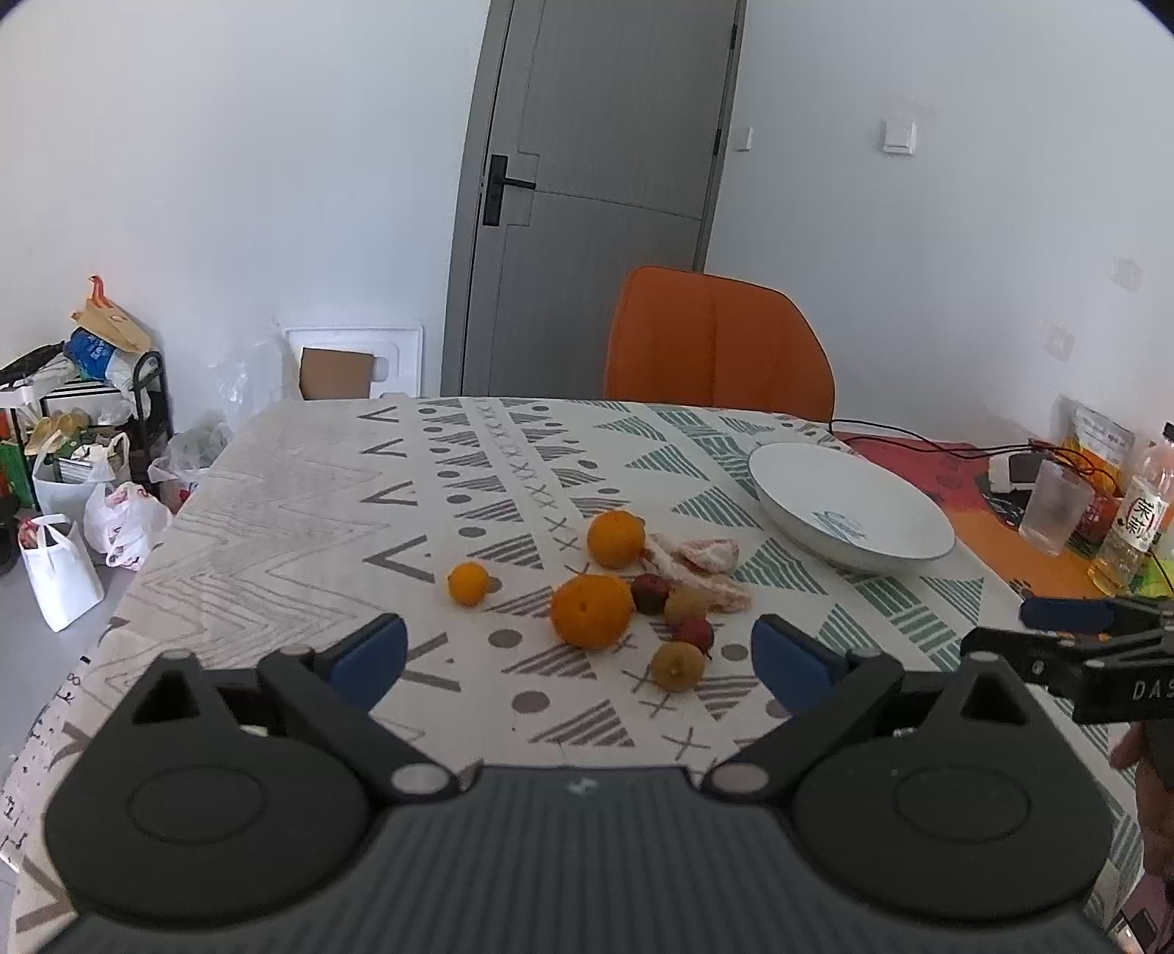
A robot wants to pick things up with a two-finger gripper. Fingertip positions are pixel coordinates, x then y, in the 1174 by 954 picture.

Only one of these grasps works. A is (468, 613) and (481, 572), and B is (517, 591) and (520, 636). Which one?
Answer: A

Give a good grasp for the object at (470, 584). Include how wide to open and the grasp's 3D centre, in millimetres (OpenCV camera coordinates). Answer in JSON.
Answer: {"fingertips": [[410, 588], [526, 594]], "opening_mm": 68, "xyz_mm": [-66, 59, 309]}

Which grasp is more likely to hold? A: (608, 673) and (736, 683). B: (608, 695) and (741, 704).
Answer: A

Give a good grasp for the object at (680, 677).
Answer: [[622, 661], [725, 685]]

